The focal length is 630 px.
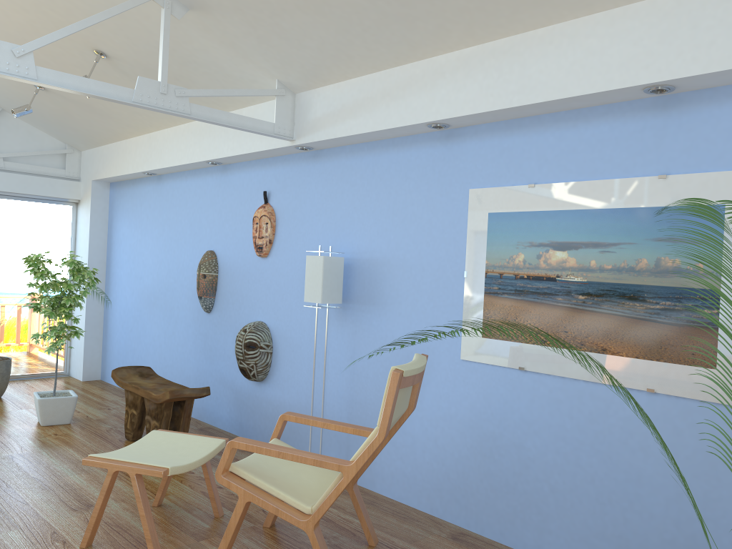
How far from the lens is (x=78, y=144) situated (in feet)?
22.8

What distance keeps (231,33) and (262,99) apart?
0.74 m

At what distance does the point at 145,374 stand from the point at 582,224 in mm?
3618

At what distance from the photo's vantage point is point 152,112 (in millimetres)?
5433

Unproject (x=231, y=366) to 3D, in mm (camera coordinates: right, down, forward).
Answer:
(-1098, 748, 5164)

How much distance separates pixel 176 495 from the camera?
3.71 meters

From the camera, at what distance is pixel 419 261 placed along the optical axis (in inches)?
147

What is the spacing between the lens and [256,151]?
465 cm

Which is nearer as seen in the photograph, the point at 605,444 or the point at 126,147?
the point at 605,444

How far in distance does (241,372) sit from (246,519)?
1.55 metres

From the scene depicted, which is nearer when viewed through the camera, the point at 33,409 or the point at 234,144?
the point at 234,144

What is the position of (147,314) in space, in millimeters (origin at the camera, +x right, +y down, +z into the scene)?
(-2165, 393, 6286)

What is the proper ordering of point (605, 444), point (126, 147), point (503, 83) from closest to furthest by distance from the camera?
point (605, 444) → point (503, 83) → point (126, 147)

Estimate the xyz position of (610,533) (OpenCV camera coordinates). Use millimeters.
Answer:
(1105, 1170, 2862)

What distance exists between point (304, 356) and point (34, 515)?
1875mm

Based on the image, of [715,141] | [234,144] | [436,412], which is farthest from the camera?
[234,144]

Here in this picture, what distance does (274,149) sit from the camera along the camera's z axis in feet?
14.8

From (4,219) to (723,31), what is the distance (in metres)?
6.76

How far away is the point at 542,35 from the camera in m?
2.96

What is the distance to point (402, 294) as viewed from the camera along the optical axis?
3830 mm

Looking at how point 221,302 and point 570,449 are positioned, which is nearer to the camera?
point 570,449

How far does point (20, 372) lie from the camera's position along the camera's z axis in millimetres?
6892

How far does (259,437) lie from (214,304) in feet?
4.04
